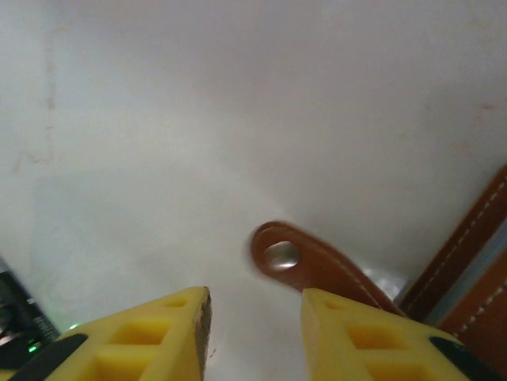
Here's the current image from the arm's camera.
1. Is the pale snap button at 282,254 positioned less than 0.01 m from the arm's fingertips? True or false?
false
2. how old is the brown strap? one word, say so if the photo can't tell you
Unknown
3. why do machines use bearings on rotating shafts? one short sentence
Bearings support the shaft and cut friction so it turns smoothly.
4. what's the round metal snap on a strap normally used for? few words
fastening the strap closed
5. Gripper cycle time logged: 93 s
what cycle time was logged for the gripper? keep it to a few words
93 s
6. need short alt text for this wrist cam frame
Yellow gripper fingers near a brown strap
